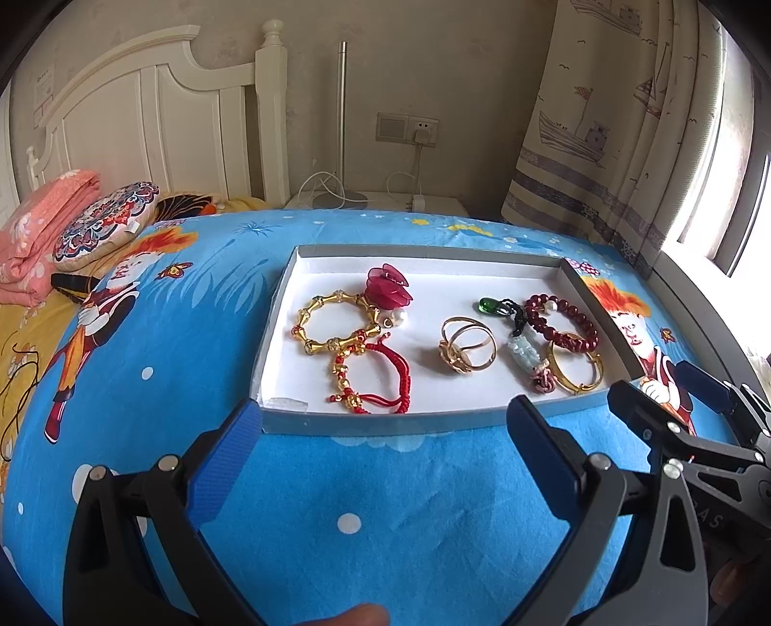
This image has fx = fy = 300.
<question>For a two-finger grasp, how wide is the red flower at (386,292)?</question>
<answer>Somewhere near 4 centimeters.</answer>
